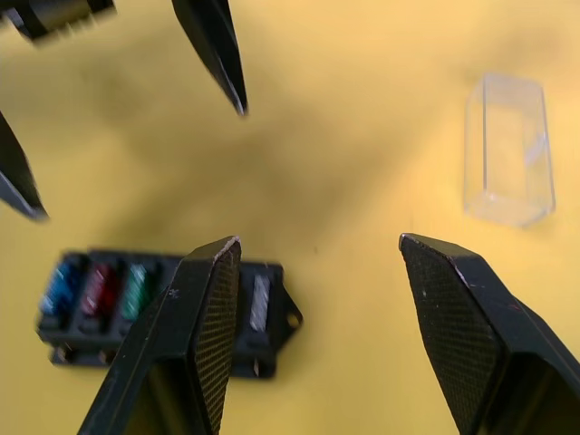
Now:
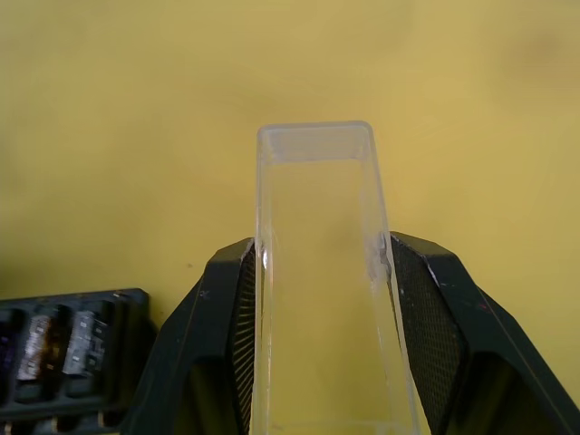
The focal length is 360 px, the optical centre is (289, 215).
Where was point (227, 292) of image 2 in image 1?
on the gripper
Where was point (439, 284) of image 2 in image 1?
on the gripper
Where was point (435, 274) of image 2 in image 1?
on the gripper
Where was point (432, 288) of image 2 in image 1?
on the gripper
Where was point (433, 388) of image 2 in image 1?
on the gripper
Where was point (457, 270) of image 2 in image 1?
on the gripper
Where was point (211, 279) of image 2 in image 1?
on the gripper
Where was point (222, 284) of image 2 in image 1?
on the gripper
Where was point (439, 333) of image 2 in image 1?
on the gripper
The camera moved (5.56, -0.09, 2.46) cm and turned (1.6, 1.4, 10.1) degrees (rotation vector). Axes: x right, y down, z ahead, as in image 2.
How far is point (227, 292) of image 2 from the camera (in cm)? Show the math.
In image 1: it moves with the camera, so can't triangulate
Depth ≈ 6.8 cm
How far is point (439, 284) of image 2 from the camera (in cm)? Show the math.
In image 1: it moves with the camera, so can't triangulate
Depth ≈ 6.8 cm
